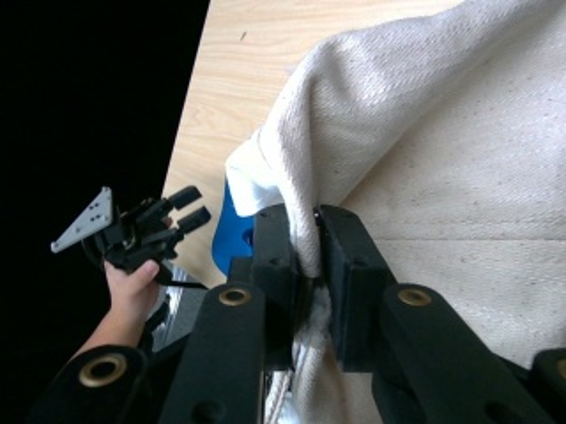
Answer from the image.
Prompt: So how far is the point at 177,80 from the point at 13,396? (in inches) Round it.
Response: About 48 in apart.

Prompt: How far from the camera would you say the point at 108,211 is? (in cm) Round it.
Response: It's about 43 cm away.

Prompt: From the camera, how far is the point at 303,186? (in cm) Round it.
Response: I'd say 9 cm.

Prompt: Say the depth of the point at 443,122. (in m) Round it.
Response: It's about 0.15 m away.

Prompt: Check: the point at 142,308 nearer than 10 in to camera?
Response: Nope.

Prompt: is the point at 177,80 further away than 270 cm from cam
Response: Nope.

